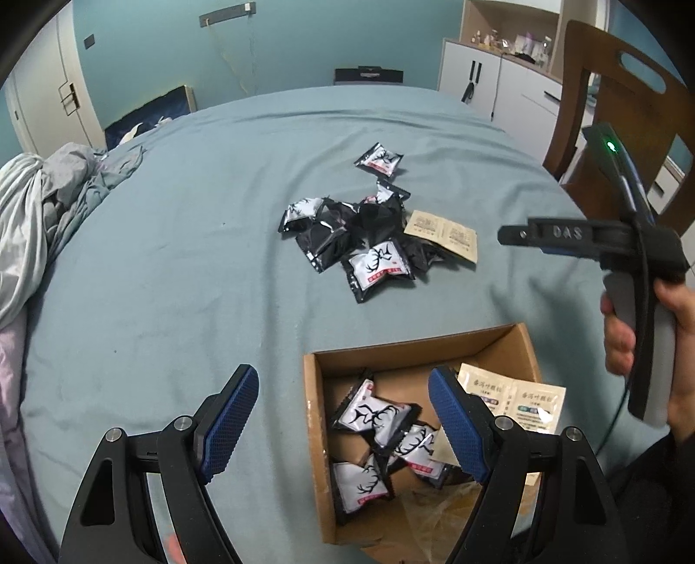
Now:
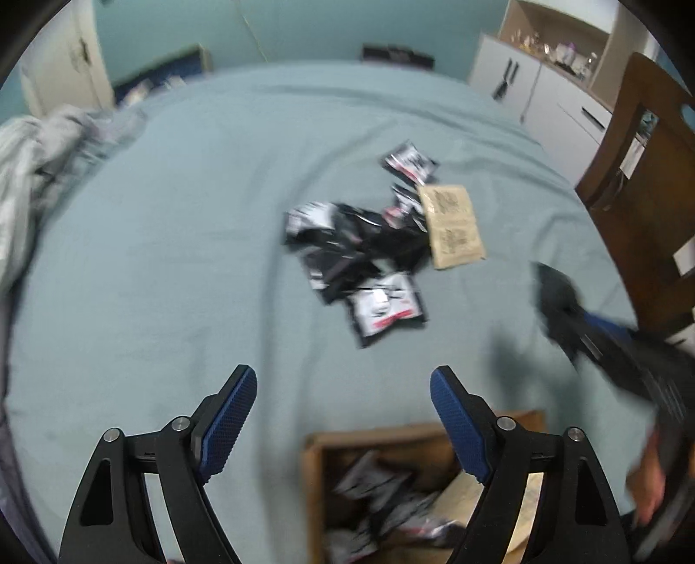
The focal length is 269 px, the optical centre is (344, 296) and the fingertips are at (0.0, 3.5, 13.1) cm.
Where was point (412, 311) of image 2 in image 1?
[399, 269]
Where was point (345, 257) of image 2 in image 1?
[333, 232]
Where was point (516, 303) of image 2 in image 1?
[490, 258]
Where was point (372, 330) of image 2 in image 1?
[366, 284]
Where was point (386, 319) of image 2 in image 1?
[377, 273]
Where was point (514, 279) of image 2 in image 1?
[483, 240]
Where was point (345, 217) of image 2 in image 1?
[329, 207]
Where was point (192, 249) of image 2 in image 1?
[199, 246]
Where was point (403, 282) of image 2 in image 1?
[389, 248]
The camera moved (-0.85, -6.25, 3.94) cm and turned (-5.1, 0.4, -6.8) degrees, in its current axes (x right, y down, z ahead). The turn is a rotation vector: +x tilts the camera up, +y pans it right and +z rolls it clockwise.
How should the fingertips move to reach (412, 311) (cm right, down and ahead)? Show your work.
Match in image 1: (399, 269)
Lens distortion: small
With the camera's turn undone = (399, 269) rotated by (5.1, -0.4, 6.8) degrees = (402, 251)
Shift in y = 251 - 311 = -60 px
Pixels from centre = 251 - 296 = -45 px
Depth = (focal length * move down - pixels from centre * move ahead) / shift = (269 * (-6.25) - (-45) * 3.94) / (-60) = (-1681.25 - (-177.3)) / (-60) = -1503.95 / (-60) = 25.1 cm
Right of the camera = (x - centre x) * depth / focal length = (412 - 344) * 25.1 / 269 = 6.3 cm
Down from the camera = (y - centre y) * depth / focal length = (311 - 296) * 25.1 / 269 = 1.4 cm
From the fingertips = (right, down, depth) - fingertips = (6.3, 1.4, 25.1) - (0.0, 3.5, 13.1) = (6.3, -2.1, 12.0) cm
Between the fingers? no
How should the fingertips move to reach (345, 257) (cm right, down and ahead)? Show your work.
Match in image 1: (333, 232)
Lens distortion: small
With the camera's turn undone = (333, 232) rotated by (5.1, -0.4, 6.8) degrees = (340, 205)
Shift in y = 205 - 257 = -52 px
Pixels from centre = 205 - 296 = -91 px
Depth = (focal length * move down - pixels from centre * move ahead) / shift = (269 * (-6.25) - (-91) * 3.94) / (-52) = (-1681.25 - (-358.54)) / (-52) = -1322.71 / (-52) = 25.4 cm
Right of the camera = (x - centre x) * depth / focal length = (345 - 344) * 25.4 / 269 = 0.1 cm
Down from the camera = (y - centre y) * depth / focal length = (257 - 296) * 25.4 / 269 = -3.7 cm
From the fingertips = (right, down, depth) - fingertips = (0.1, -3.7, 25.4) - (0.0, 3.5, 13.1) = (0.1, -7.2, 12.3) cm
Between the fingers? no
